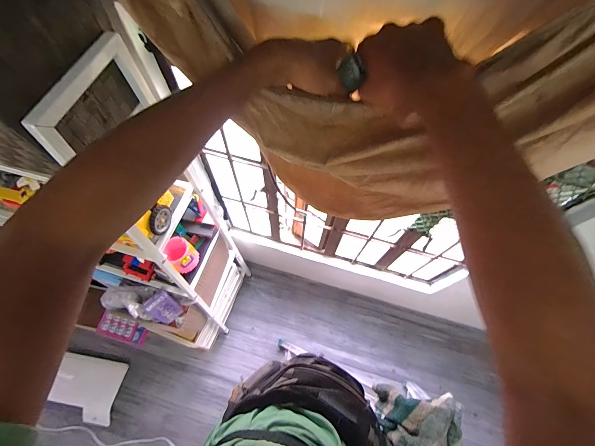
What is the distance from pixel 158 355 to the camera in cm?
162.3

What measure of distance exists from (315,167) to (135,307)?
0.957 m

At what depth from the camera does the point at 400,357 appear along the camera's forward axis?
164.0 centimetres

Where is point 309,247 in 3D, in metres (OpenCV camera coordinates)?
(0.064, 0.123, 1.473)

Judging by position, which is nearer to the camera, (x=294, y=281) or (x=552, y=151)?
(x=552, y=151)

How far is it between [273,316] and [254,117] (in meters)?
1.623

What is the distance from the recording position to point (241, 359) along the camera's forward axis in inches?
65.07

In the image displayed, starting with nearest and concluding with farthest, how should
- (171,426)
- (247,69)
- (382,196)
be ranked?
(247,69) < (382,196) < (171,426)

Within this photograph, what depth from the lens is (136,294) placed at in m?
1.054

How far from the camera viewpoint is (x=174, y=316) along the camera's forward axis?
42.23 inches

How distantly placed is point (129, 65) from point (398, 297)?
1.652 m

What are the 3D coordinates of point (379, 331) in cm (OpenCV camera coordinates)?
(48.6, 64.3, 170.1)

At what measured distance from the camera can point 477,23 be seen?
14.35 inches

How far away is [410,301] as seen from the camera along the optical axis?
5.481 ft

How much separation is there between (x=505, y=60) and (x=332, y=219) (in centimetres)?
92.9

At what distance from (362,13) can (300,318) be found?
1643 millimetres

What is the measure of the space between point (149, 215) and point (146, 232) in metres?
0.044

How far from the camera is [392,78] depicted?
307mm

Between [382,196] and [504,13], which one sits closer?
[504,13]

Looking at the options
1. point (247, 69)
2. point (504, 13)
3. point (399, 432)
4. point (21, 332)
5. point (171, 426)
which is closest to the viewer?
point (21, 332)

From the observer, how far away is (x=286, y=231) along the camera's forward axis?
1450 millimetres

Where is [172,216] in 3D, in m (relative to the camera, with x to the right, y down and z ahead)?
(-0.358, -0.019, 0.826)

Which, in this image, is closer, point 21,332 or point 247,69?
point 21,332
